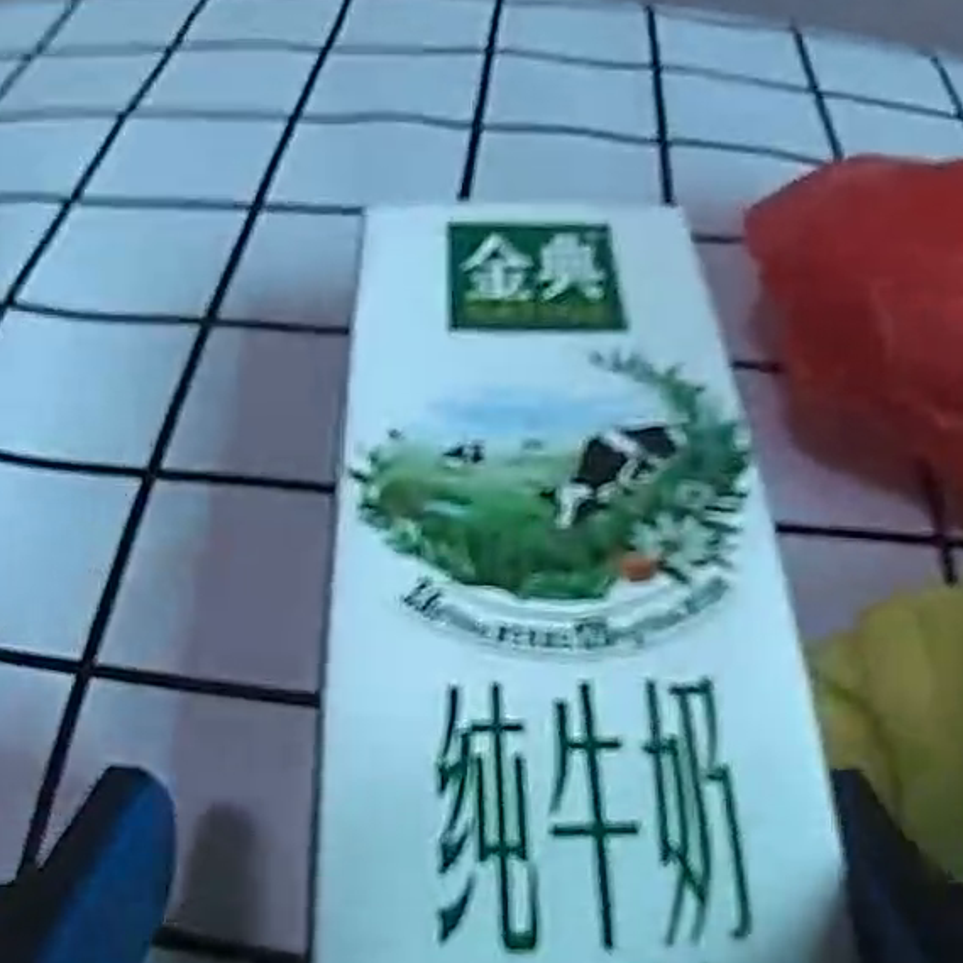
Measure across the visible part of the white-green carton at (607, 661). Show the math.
Real size ~ 5.2 cm
Opposite edges: (325, 661), (803, 661)
Size in the image = 803 - 325 = 478 px
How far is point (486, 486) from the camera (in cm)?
12.4
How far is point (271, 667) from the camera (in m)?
0.148
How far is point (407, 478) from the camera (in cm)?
12.4
